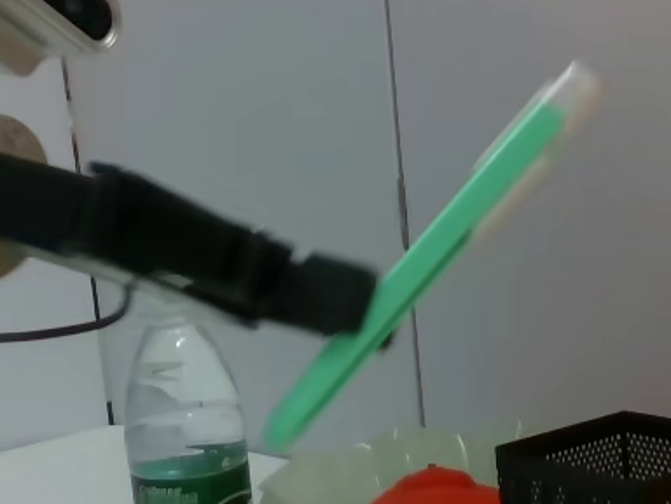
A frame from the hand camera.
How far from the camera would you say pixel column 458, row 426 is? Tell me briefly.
The distance from the camera to pixel column 458, row 426 is 699 mm.

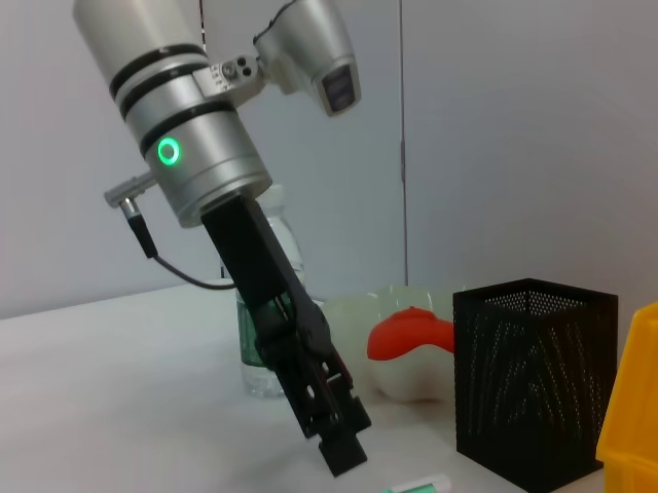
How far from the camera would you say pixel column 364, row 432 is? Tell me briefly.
The distance from the camera to pixel column 364, row 432 is 460 mm.

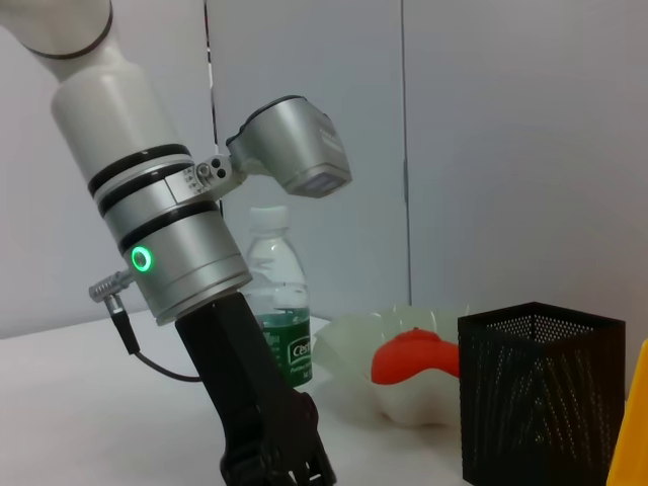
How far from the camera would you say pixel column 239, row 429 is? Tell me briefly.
The distance from the camera to pixel column 239, row 429 is 316 mm.

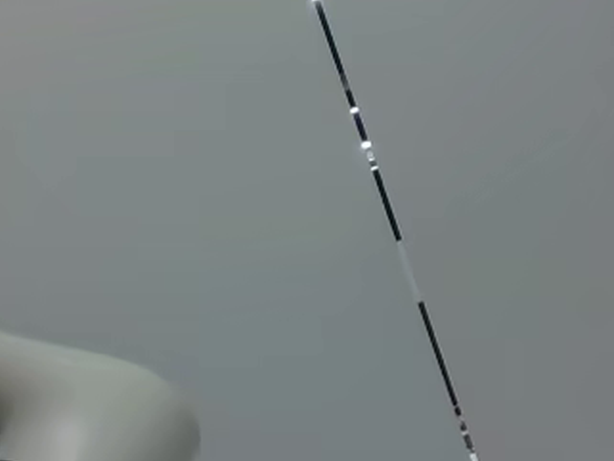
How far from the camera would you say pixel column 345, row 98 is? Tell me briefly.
The distance from the camera to pixel column 345, row 98 is 847 mm.

